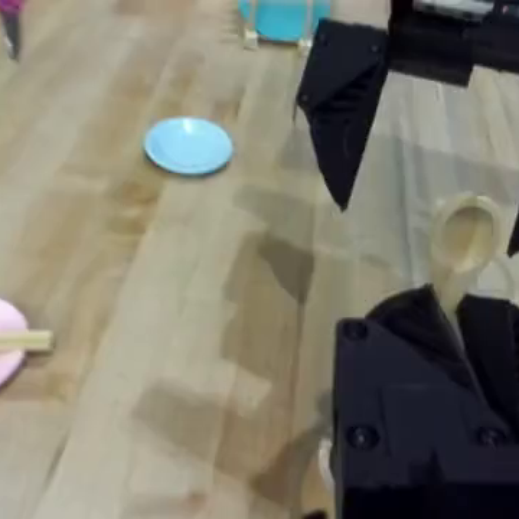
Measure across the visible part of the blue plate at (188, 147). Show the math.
Physical size ≈ 8.2 cm
Edge pixels: (143, 145), (232, 145)
Size in pixels = 232 − 143 = 89 px
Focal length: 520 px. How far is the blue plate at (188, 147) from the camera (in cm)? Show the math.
Distance from the camera = focal length × physical size / size in pixels = 520 × 8.2 / 89 = 47.9 cm
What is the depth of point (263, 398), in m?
0.356
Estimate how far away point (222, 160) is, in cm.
49.3
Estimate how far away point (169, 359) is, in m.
0.360
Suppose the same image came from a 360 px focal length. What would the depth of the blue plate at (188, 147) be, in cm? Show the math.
Distance from the camera = focal length × physical size / size in pixels = 360 × 8.2 / 89 = 33.2 cm
